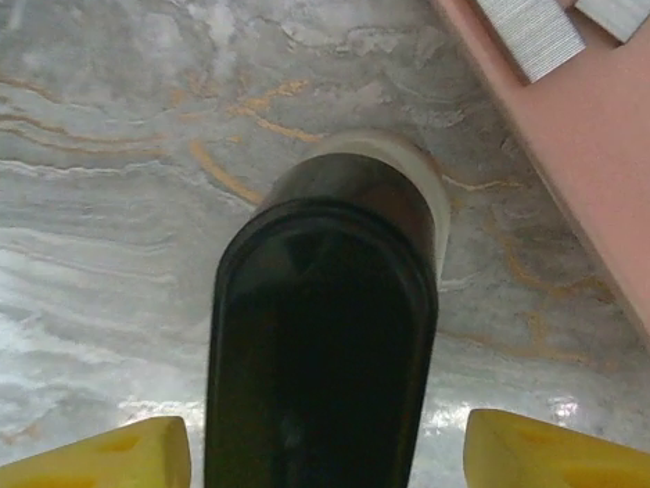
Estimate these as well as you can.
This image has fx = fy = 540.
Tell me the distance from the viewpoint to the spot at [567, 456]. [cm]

7.3 centimetres

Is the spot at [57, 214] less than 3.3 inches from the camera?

No

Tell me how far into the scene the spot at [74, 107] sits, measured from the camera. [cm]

12.4 centimetres

